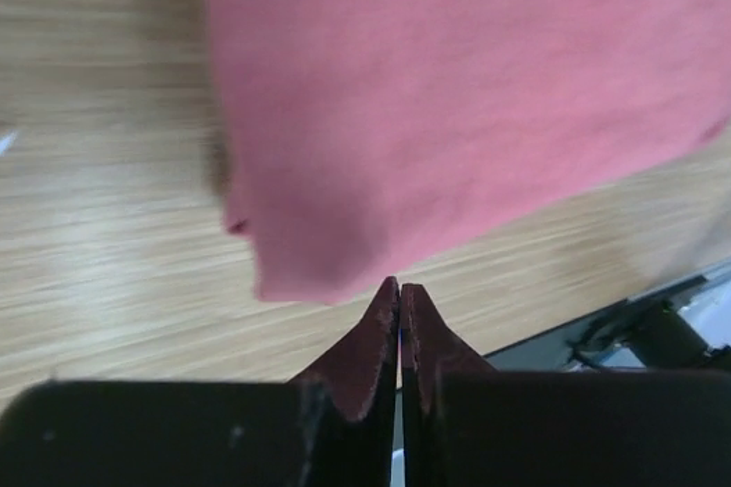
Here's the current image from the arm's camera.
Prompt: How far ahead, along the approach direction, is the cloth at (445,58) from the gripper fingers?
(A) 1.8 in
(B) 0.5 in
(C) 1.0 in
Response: (A) 1.8 in

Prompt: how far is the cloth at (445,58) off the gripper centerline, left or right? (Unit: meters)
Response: right 0.012 m

